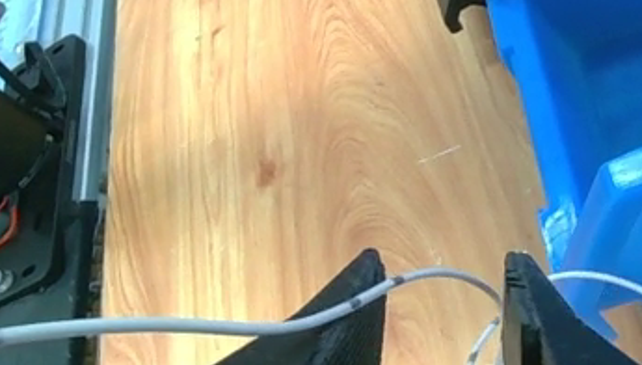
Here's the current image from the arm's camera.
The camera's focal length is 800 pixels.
Input: What's the camera's distance to the spot at pixel (25, 103)? No need to be exact.
Output: 56 cm.
Input: Determine whether the spot at pixel (84, 81) is located at a distance greater than 40 cm from the camera.
Output: Yes.
Input: dist the spot at pixel (618, 49) to the spot at pixel (25, 103)? No need to be exact.
Output: 39 cm.
Input: Guess how far the spot at pixel (618, 49) is from the lens. No need to be exact.
Output: 33 cm.
Input: Depth to the spot at pixel (408, 298), please. No need to be exact.
Output: 35 cm.
Input: Please tell me the depth of the spot at pixel (142, 77) as seen from the camera. No need to be exact.
Output: 55 cm.
